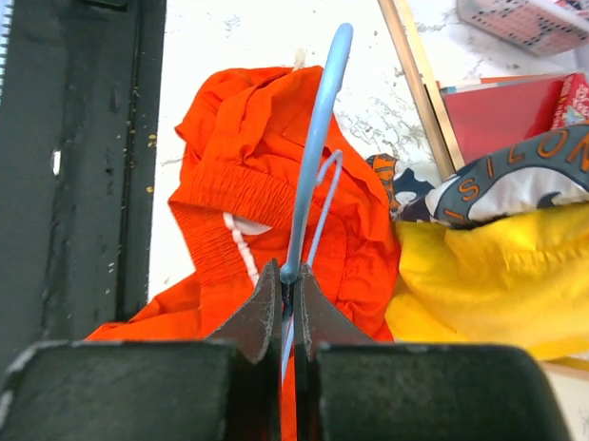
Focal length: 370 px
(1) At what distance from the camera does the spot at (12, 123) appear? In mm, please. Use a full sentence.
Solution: The spot at (12, 123) has a depth from the camera of 350 mm.
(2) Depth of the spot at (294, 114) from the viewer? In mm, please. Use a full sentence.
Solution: Relative to the camera, the spot at (294, 114) sits at a depth of 389 mm.
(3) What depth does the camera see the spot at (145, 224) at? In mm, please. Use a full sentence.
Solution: The distance between the lens and the spot at (145, 224) is 378 mm.
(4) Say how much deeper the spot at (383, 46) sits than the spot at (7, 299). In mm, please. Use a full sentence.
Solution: The distance from the camera to the spot at (383, 46) exceeds that to the spot at (7, 299) by 202 mm.
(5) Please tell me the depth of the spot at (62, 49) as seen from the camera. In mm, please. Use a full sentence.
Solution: In this image, the depth of the spot at (62, 49) is roughly 376 mm.
